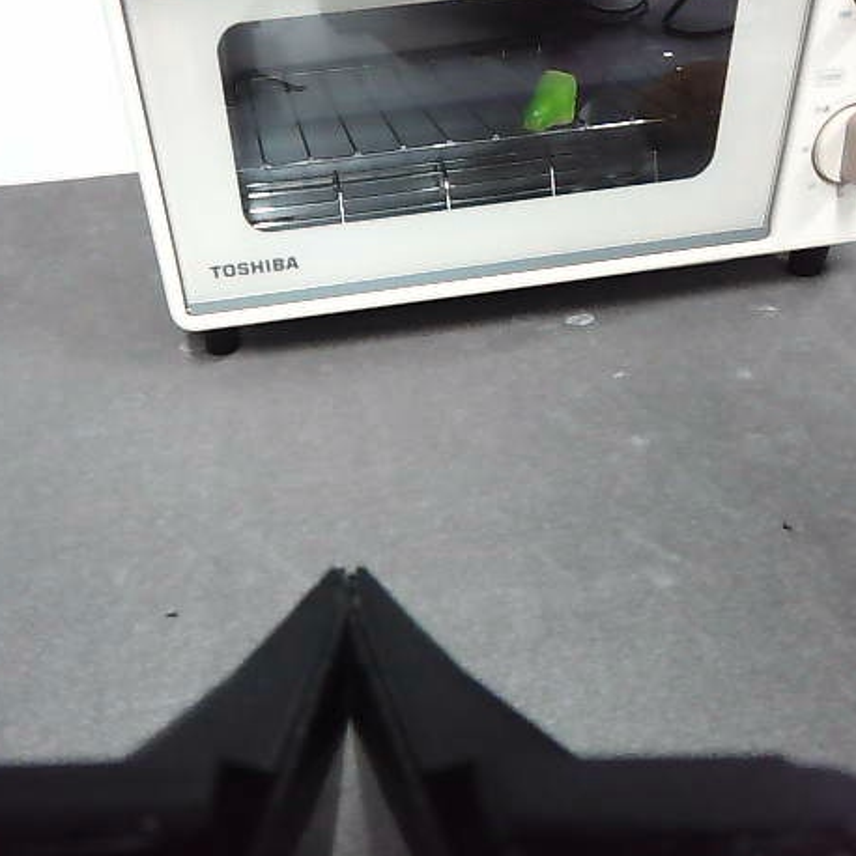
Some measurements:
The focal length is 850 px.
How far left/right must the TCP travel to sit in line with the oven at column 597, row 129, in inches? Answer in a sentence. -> In the left-right direction, the oven at column 597, row 129 is displaced from the claw by 4.4 in right.
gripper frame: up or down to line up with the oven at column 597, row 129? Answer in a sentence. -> In gripper coordinates, pointing straight at the oven at column 597, row 129 requires the gripper to move up.
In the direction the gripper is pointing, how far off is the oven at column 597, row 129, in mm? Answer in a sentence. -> Moving straight along its axis, the tool tip reaches the level of the oven at column 597, row 129 after 306 mm.
